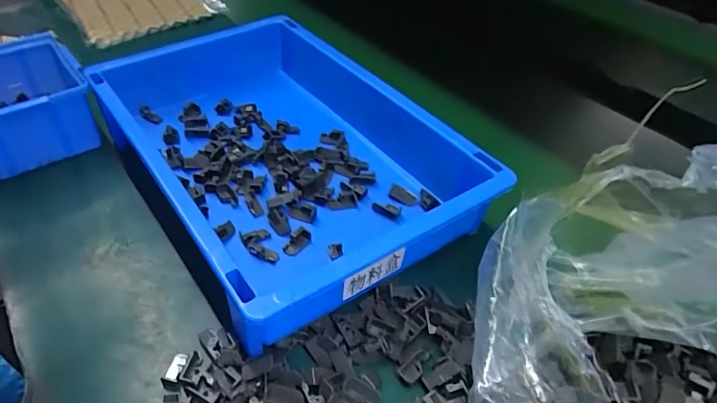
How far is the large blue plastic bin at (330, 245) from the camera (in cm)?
38.8
